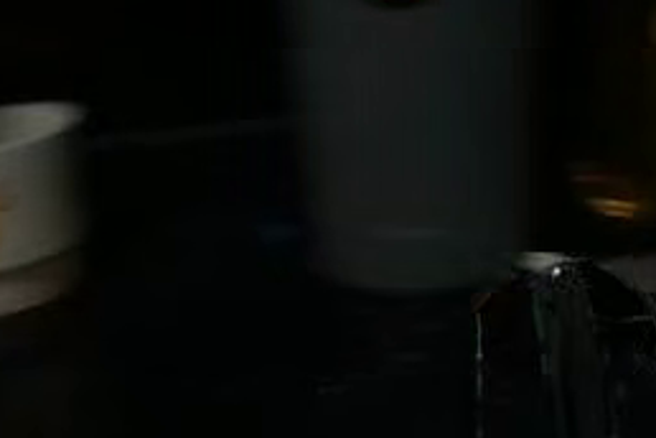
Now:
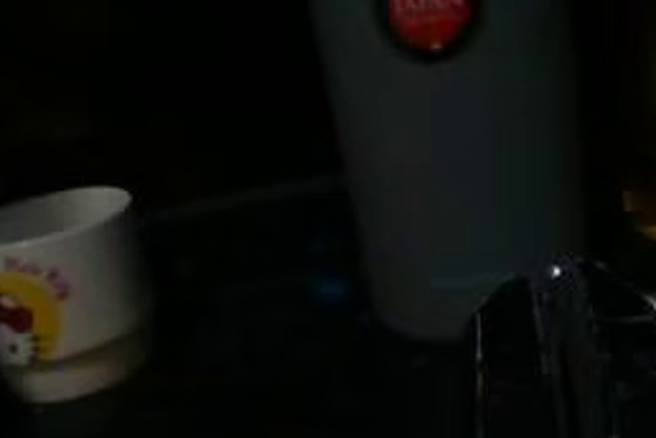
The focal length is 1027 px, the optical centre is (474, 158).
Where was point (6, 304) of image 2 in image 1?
out of view
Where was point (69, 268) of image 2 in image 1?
[7, 182]
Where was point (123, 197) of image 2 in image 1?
[71, 113]
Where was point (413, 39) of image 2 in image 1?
out of view
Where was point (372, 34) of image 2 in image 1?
out of view
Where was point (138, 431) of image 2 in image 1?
[62, 354]
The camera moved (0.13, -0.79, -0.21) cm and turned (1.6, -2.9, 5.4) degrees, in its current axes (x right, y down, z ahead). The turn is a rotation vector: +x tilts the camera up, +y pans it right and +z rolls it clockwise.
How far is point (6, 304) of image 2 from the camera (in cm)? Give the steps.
Same point in image 1: out of view, so can't triangulate
Estimated depth ≈ 44.6 cm
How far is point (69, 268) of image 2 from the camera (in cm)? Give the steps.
Same point in image 1: (7, 182)
Lens distortion: small
Corrected for the turn = (7, 182) rotated by (-1.6, 2.9, -5.4) degrees = (73, 250)
Disparity in y = 250 − 268 = -18 px
Pixels from centre = 250 − 158 = 92 px
Depth = (focal length × move down − pixels from centre × move ahead) ÷ disparity = (1027 × (-0.79) − 92 × (-0.21)) ÷ (-18) = (-811.33 − (-19.32)) ÷ (-18) = -792.01 ÷ (-18) = 44.0 cm
